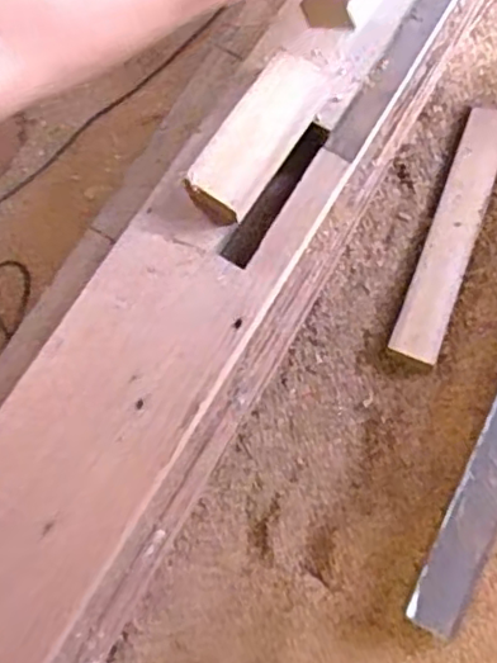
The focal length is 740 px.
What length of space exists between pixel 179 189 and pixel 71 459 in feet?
0.734

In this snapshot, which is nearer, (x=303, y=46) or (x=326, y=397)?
(x=303, y=46)

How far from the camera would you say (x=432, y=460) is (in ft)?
2.565

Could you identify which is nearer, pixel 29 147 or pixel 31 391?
pixel 31 391

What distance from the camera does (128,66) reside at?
1.388 metres

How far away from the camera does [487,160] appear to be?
84.4cm

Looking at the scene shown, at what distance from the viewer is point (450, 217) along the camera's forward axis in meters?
0.818

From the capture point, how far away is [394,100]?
650 mm

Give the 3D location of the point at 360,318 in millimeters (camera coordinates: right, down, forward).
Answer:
(124, -17, 819)

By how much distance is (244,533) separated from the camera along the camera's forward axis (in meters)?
0.792

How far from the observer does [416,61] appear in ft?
2.123

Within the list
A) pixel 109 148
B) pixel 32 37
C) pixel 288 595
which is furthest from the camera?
pixel 109 148

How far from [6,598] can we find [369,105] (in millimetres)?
479

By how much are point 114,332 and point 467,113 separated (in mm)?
540

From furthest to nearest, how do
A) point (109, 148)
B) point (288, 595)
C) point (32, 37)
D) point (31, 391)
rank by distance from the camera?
1. point (109, 148)
2. point (288, 595)
3. point (31, 391)
4. point (32, 37)

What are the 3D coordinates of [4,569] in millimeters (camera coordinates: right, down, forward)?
(-173, 164, 564)

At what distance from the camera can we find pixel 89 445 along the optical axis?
0.577 metres

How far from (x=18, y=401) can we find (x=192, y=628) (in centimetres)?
33.6

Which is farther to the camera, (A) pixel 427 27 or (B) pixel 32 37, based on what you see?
(A) pixel 427 27

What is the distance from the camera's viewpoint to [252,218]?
0.624 m

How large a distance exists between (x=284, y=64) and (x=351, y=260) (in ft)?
0.952

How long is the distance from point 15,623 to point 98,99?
1106 millimetres

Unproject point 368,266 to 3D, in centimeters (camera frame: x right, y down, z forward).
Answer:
(13.5, -7.5, 82.5)
